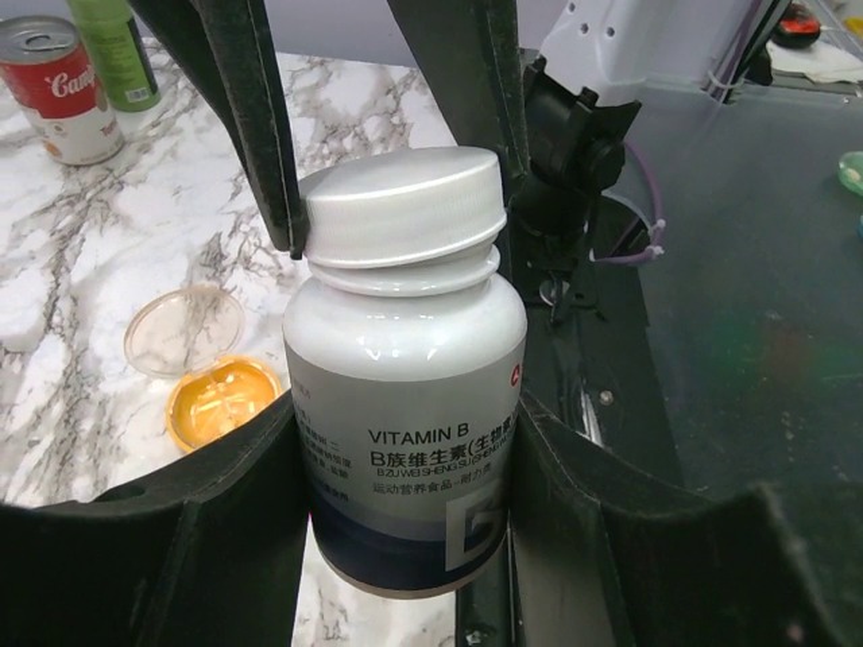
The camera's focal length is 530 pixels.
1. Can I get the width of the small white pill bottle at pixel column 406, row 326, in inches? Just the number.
1.8
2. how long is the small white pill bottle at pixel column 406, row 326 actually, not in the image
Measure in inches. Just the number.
3.7
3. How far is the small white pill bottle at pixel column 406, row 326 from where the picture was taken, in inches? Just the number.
3.6
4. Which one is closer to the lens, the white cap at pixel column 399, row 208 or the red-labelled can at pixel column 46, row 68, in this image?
white cap
